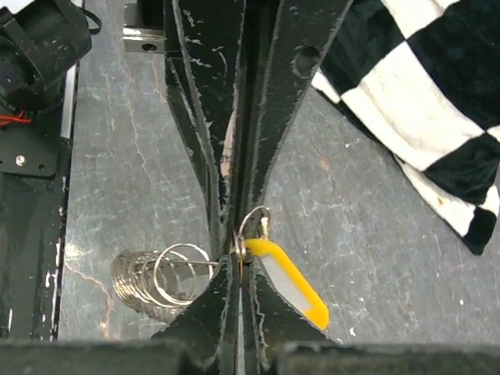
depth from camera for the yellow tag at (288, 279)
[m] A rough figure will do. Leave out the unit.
0.15
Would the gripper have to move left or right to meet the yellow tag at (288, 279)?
right
